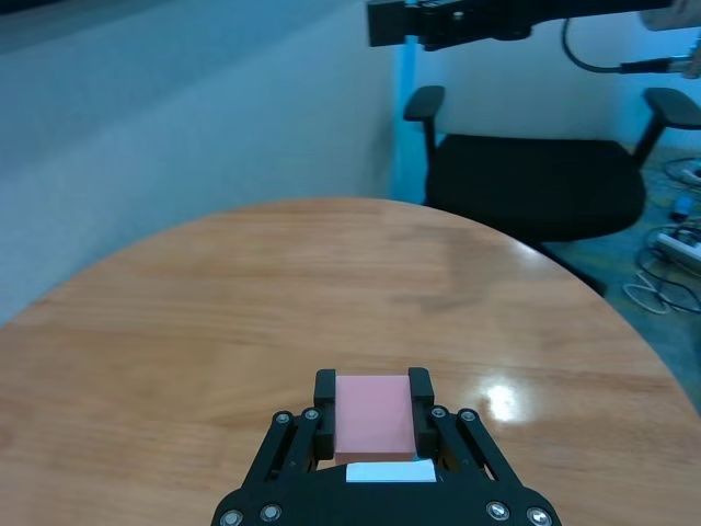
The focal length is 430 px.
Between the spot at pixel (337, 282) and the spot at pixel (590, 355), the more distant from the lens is the spot at pixel (337, 282).
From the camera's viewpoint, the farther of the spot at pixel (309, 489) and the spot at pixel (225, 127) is the spot at pixel (225, 127).
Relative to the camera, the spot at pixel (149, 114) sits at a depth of 520 millimetres.
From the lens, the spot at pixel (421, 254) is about 432 millimetres away.
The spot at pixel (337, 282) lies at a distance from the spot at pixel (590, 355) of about 220 millimetres.
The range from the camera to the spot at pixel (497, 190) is 1104 millimetres.
